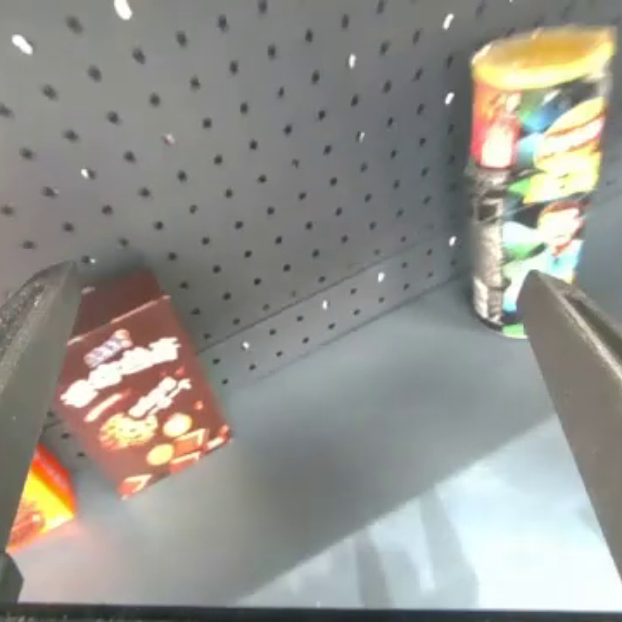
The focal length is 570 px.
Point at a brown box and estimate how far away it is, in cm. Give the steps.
Position in the image: (137, 406)
Edge pixels: (60, 415), (193, 349)
Size in the image = √((193 − 60)² + (415 − 349)²) = 148 px
True size ≈ 8.9 cm
Distance from the camera = focal length × true size / size in the image = 570 × 8.9 / 148 = 34.3 cm
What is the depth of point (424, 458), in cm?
37.5
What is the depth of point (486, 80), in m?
0.326
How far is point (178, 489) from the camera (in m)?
0.401
